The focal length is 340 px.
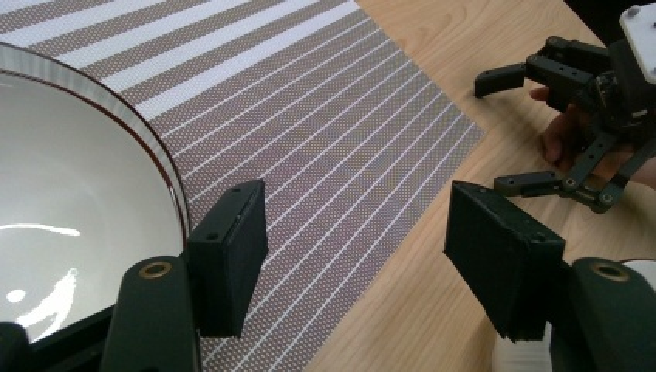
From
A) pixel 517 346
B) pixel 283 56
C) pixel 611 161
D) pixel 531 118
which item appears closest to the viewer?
pixel 517 346

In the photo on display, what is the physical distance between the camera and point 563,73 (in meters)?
0.259

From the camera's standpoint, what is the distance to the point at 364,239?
0.676 feet

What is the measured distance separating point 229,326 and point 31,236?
126 millimetres

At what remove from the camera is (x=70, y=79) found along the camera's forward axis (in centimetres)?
14.9

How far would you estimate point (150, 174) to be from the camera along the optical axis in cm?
15.4

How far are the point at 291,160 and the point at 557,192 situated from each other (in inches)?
7.51

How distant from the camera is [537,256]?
69 mm

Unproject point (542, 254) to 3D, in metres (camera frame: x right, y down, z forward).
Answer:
(0.044, 0.014, 0.068)

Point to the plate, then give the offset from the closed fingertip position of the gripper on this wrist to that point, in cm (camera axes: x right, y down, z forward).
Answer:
(76, 192), offset (-12.4, -0.4, 3.9)

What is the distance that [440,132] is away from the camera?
0.267 m

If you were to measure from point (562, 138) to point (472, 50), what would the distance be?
11.8 centimetres

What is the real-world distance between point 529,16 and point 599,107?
0.225 meters

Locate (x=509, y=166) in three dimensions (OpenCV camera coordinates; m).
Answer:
(0.154, -0.017, 0.284)

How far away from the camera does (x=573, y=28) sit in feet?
1.426

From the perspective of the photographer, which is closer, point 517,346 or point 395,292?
point 517,346

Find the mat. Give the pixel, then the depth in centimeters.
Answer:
[410, 134], 25.5 centimeters

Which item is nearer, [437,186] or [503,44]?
[437,186]

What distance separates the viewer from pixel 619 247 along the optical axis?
30.0 cm
